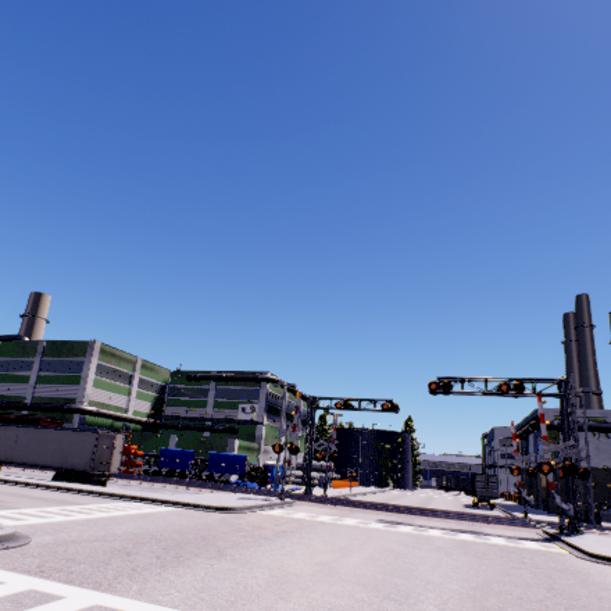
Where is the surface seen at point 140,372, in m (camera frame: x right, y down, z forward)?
(-22.89, 9.75, 59.70)

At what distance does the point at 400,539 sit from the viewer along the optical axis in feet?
57.4

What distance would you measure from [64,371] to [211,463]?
23.7m

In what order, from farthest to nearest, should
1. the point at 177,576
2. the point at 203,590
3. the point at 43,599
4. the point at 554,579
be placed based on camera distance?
1. the point at 554,579
2. the point at 177,576
3. the point at 203,590
4. the point at 43,599

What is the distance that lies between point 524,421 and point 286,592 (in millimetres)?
54996

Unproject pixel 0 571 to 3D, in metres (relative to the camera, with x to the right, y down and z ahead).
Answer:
(-5.93, 5.20, 7.85)

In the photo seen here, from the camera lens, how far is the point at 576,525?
24242 millimetres

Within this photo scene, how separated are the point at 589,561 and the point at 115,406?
2045 inches

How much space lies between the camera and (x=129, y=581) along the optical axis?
26.5ft

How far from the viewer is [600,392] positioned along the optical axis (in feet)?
112

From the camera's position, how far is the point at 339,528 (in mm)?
19177

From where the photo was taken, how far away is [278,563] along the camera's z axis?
11.0m

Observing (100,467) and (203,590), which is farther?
(100,467)

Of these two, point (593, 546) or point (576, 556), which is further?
point (593, 546)

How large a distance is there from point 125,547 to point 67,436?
22.3 m

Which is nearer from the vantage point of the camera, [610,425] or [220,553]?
[220,553]

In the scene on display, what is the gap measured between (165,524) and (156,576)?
7807 mm

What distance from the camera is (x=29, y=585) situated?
23.7ft

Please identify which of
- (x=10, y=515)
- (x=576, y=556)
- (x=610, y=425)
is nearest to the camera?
(x=10, y=515)

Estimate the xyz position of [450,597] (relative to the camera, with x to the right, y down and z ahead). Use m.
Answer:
(3.15, 6.45, 9.22)

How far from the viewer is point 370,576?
410 inches

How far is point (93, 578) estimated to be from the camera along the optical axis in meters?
8.01

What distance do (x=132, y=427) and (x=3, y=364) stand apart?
18312 mm
